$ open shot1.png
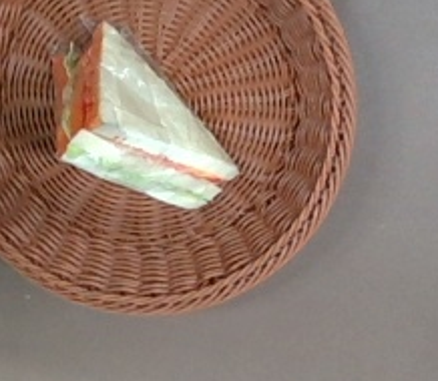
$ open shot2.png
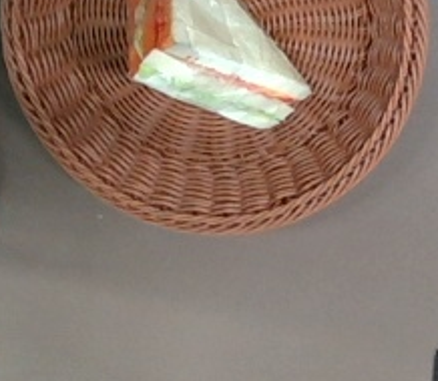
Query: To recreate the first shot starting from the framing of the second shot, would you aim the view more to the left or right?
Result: right
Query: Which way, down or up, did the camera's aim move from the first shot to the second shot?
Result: down
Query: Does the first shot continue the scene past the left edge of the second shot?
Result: no
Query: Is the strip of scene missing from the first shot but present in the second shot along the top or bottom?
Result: bottom
